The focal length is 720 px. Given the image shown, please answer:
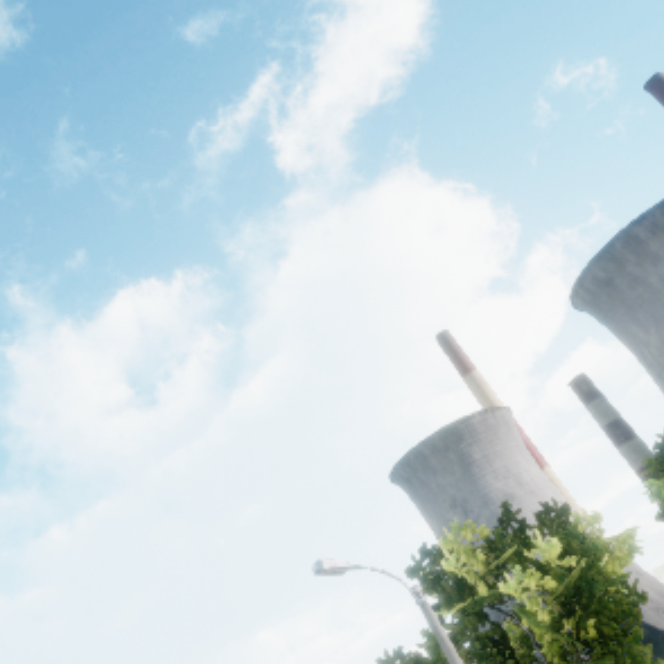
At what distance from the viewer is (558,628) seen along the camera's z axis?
67.5ft

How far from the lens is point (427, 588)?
23789mm

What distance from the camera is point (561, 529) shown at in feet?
73.7

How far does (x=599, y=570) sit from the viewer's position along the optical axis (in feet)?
71.5

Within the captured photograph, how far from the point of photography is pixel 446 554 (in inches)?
870

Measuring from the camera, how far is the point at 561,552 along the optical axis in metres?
23.1

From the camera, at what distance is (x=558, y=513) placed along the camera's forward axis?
2341cm

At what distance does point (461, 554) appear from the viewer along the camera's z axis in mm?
22199

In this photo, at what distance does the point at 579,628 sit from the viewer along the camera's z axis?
1920 cm
